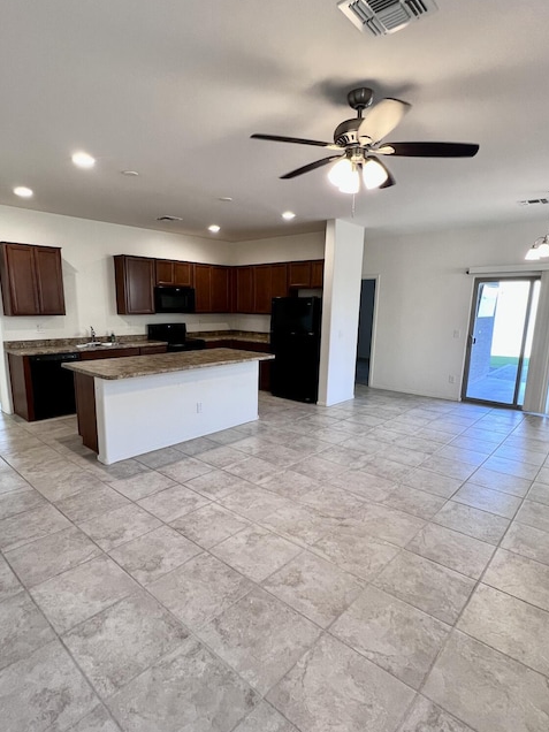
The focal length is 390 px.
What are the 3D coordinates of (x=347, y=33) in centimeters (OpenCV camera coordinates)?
(31, -144, 179)

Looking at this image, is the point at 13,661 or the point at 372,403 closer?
the point at 13,661

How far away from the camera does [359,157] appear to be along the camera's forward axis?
2.35 m

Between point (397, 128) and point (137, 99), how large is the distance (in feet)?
5.56

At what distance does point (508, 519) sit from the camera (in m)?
2.94

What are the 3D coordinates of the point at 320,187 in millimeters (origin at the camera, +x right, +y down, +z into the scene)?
(443, -1761, 3998)

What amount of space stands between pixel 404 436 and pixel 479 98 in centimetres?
341

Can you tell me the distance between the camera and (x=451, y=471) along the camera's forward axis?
378cm

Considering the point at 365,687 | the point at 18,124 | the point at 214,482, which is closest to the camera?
the point at 365,687

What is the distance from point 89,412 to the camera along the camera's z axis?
3892 millimetres

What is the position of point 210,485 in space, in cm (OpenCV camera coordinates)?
(-56, 104, 331)

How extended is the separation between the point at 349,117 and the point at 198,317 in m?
5.20

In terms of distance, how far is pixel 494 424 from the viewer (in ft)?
17.6

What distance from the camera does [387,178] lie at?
2.51 meters

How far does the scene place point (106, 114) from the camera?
250 centimetres

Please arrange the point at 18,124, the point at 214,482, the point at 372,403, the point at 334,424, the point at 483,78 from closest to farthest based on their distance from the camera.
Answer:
the point at 483,78 < the point at 18,124 < the point at 214,482 < the point at 334,424 < the point at 372,403

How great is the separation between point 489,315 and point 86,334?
6142mm

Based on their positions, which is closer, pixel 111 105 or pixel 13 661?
pixel 13 661

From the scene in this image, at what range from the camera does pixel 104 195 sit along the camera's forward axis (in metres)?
4.33

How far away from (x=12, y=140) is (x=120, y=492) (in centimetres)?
277

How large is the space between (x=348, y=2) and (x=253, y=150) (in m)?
1.57

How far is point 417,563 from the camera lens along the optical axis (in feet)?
7.84

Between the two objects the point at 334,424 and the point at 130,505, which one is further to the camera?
the point at 334,424
